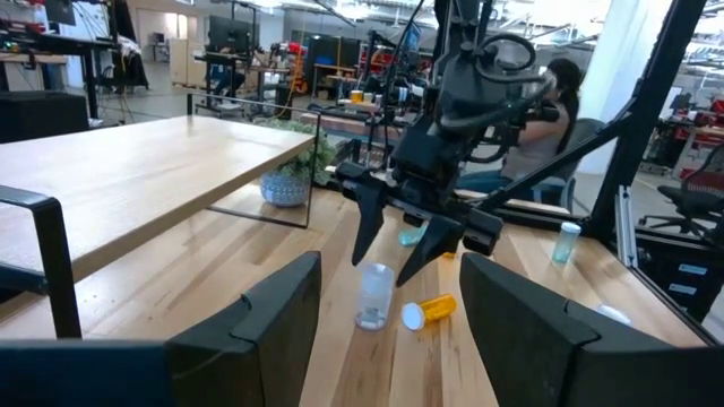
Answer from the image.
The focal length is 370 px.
Prompt: What's the along-axis gap between the gripper tips and the orange bottle at (428,310)?
Response: 23.5 cm.

Prompt: How much do the fingers need to go left or right to get in line with the orange bottle at (428,310)?
Response: Right: 5.7 cm.

